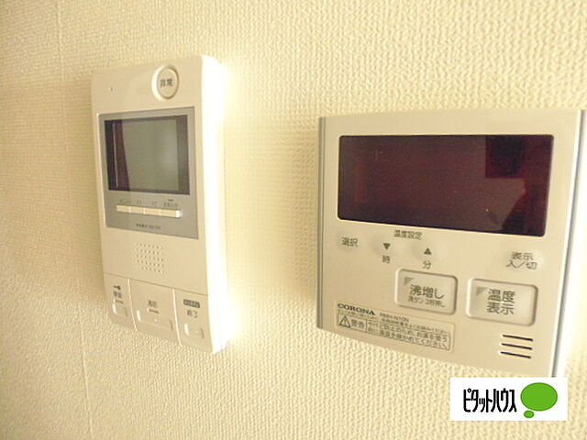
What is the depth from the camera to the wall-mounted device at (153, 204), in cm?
30.4
